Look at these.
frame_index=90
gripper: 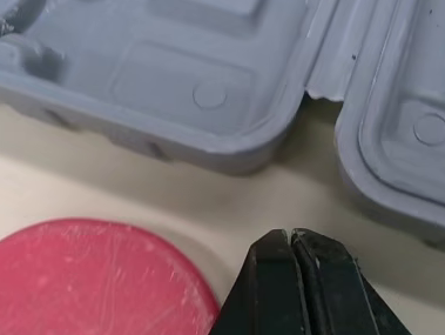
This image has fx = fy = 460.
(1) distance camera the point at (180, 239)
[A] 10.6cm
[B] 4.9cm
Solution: [A] 10.6cm
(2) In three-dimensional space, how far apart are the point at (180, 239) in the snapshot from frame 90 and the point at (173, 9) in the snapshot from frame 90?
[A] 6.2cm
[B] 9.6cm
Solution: [A] 6.2cm
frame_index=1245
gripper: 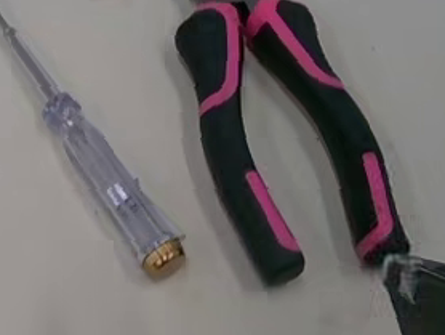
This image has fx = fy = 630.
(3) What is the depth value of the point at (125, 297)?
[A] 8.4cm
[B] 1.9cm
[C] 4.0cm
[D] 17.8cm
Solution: [D] 17.8cm
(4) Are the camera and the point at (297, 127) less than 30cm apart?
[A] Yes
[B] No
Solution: [A] Yes
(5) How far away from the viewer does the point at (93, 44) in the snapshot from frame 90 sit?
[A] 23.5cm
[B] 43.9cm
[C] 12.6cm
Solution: [C] 12.6cm
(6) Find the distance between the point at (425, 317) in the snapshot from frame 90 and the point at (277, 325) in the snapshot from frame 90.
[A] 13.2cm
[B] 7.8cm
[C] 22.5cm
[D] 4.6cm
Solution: [D] 4.6cm
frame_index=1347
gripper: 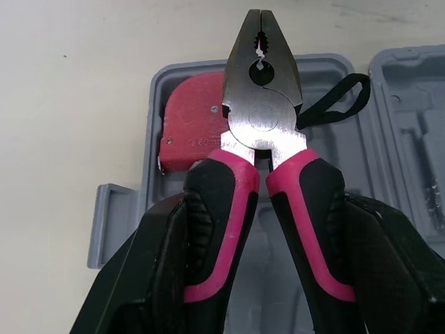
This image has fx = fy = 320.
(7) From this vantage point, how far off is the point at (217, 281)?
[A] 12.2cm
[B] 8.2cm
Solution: [B] 8.2cm
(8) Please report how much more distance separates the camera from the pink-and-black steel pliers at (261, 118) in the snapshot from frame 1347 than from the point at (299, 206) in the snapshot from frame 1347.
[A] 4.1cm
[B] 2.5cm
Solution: [B] 2.5cm
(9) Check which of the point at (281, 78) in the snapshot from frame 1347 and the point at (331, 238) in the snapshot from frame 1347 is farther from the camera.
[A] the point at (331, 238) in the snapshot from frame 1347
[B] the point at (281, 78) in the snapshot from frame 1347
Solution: [B] the point at (281, 78) in the snapshot from frame 1347
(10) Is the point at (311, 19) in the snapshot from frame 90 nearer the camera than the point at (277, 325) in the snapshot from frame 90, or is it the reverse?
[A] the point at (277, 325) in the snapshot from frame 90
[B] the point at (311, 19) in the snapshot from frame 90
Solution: [A] the point at (277, 325) in the snapshot from frame 90
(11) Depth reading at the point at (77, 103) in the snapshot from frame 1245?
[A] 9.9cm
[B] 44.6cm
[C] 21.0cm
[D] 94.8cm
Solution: [C] 21.0cm
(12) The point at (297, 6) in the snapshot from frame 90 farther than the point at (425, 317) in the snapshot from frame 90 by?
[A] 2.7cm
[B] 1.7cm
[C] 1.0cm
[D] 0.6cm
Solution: [A] 2.7cm
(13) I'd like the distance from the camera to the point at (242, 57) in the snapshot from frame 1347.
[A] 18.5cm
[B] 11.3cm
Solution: [B] 11.3cm
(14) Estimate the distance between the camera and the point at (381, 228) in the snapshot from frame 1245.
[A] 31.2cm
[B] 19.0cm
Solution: [B] 19.0cm
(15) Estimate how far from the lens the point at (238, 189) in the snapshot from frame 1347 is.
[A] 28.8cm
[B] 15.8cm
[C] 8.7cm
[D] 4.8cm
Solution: [C] 8.7cm
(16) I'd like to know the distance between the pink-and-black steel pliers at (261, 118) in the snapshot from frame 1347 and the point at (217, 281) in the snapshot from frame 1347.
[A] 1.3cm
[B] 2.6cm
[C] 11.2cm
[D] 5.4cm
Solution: [D] 5.4cm
